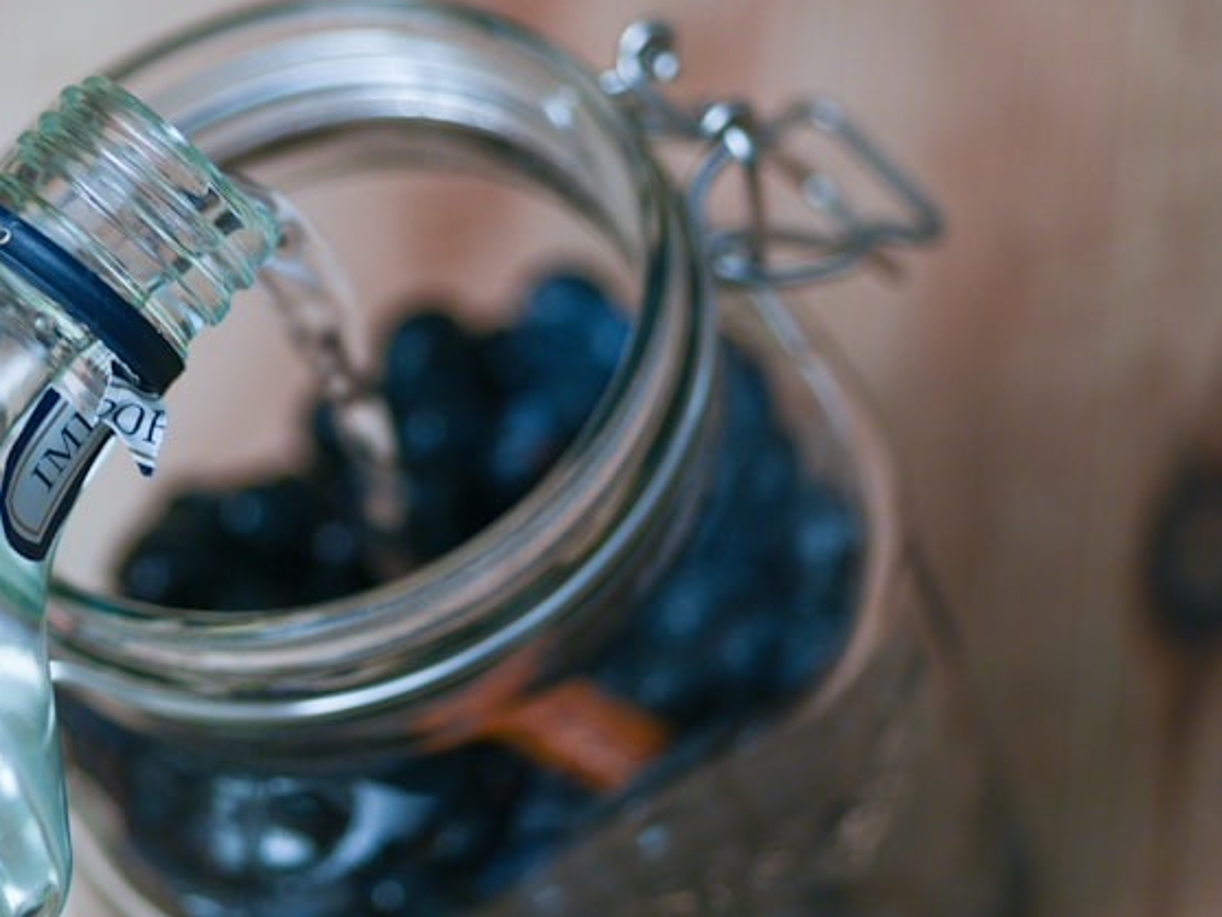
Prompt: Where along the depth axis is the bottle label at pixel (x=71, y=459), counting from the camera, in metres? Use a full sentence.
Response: In this image, the depth of the bottle label at pixel (x=71, y=459) is roughly 0.357 m.

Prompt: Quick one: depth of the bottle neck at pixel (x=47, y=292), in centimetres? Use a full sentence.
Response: Looking through the camera, the bottle neck at pixel (x=47, y=292) is about 34.4 cm away.

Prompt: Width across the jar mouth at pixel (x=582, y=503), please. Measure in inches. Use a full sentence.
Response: The jar mouth at pixel (x=582, y=503) measures 3.2 in across.

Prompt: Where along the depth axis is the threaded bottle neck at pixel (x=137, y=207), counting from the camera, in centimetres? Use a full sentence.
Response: From the lens, the threaded bottle neck at pixel (x=137, y=207) is about 34.4 cm away.

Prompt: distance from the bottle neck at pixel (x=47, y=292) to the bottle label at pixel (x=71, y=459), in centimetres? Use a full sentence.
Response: The distance separating the bottle neck at pixel (x=47, y=292) and the bottle label at pixel (x=71, y=459) is roughly 2.1 cm.

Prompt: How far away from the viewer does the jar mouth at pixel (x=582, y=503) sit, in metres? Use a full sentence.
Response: The camera is separated from the jar mouth at pixel (x=582, y=503) by 0.371 m.

